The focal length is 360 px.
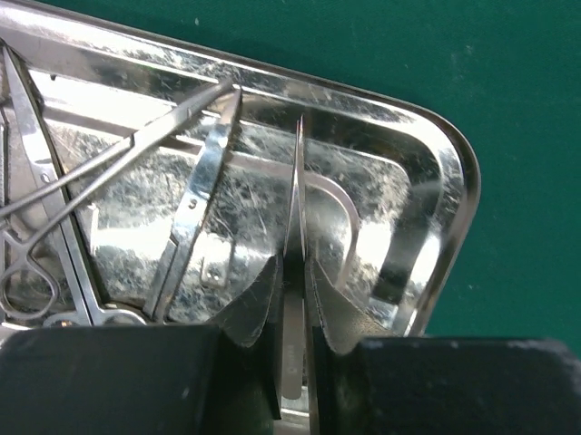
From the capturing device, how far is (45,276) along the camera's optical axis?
0.520 feet

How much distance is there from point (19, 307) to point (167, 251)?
7.8 cm

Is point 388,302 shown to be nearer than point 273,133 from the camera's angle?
No

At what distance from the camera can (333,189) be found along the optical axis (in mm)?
147

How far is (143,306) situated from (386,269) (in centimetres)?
11.2

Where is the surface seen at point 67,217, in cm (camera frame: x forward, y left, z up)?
(15.1, 9.8, 0.2)

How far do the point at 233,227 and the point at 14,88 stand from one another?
0.098 meters

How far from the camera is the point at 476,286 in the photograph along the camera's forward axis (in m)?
0.162

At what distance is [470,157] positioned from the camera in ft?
0.465

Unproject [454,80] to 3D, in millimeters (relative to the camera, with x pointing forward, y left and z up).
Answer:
(135, -59, 54)

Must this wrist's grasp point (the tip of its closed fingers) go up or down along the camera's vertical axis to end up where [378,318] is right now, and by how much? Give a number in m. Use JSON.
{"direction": "down", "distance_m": 0.026}

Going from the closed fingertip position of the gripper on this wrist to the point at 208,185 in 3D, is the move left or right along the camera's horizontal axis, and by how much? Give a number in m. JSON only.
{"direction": "left", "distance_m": 0.035}

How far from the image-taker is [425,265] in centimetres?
15.7

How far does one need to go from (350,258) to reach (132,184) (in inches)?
3.81

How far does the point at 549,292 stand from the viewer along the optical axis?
163 mm

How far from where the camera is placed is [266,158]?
14.3cm

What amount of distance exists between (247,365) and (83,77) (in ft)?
0.447

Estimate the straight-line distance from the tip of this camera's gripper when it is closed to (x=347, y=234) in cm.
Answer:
2.6

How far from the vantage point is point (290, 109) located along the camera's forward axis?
13.6 centimetres

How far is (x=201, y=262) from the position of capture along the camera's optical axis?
0.157m

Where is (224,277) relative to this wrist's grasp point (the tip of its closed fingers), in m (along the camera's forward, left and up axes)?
(0.010, 0.031, -0.007)

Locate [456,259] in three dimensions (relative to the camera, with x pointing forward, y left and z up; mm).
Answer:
(157, -70, -16)

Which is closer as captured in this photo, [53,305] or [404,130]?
[404,130]

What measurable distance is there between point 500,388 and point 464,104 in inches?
5.17

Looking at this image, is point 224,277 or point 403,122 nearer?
point 403,122
